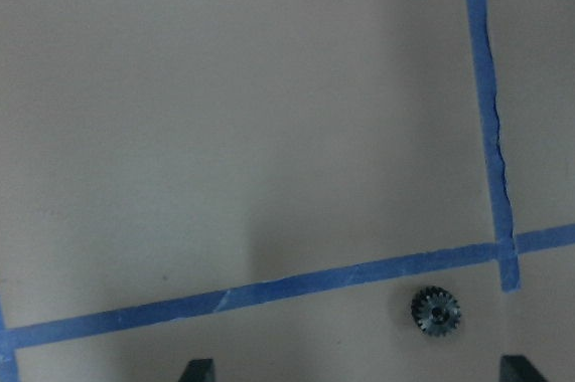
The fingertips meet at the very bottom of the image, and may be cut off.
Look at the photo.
lateral/vertical alignment correction for the small black bearing gear
(A) left: 4.2 cm, then up: 0.0 cm
(B) right: 4.2 cm, then up: 0.0 cm

(B) right: 4.2 cm, then up: 0.0 cm

Along the approach direction, how far is the small black bearing gear past the fingertips?
(A) 3.9 cm
(B) 6.1 cm

(B) 6.1 cm

